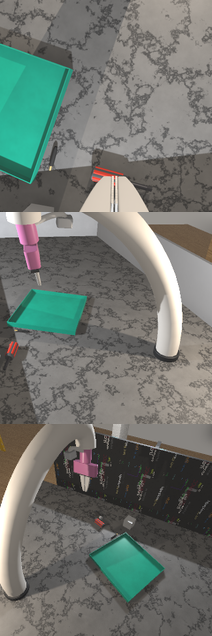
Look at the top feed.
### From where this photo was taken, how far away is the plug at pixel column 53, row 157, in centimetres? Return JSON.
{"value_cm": 44.0}

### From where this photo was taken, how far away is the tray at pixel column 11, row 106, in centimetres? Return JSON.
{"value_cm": 45.9}

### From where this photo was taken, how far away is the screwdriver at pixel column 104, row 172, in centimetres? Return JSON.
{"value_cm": 41.1}

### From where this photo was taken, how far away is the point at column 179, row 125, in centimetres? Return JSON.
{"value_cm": 40.8}

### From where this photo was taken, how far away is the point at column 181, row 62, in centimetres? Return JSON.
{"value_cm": 40.5}

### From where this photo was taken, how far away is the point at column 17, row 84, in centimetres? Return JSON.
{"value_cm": 45.5}

